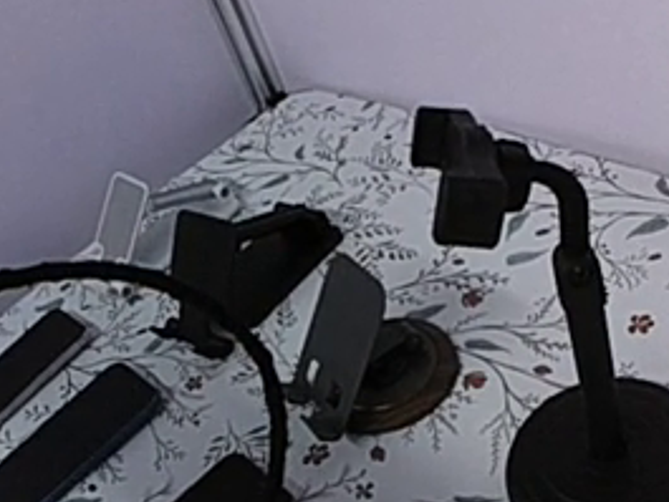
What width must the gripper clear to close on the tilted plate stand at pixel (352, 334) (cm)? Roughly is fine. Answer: ~9 cm.
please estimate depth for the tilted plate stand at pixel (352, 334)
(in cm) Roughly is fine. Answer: ~50 cm.
